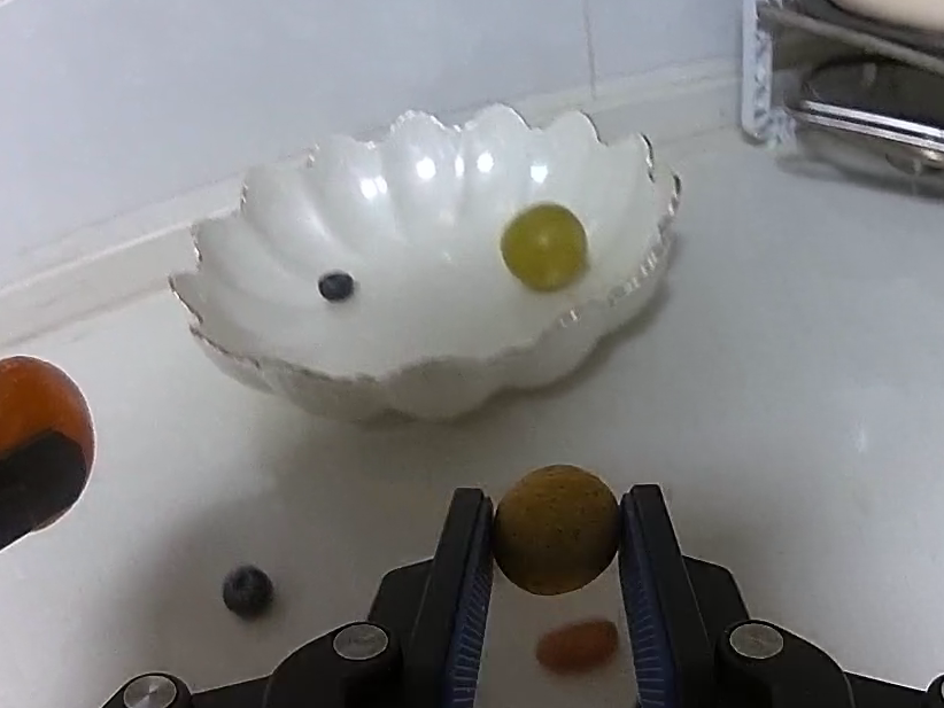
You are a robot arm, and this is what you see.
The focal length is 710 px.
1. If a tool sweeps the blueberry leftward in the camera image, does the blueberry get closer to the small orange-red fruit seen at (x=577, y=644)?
no
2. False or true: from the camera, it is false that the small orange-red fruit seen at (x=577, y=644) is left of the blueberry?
true
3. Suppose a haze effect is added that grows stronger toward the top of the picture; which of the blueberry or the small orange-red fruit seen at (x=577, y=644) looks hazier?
the blueberry
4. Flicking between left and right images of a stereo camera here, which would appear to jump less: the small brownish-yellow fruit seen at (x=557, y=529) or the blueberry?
the blueberry
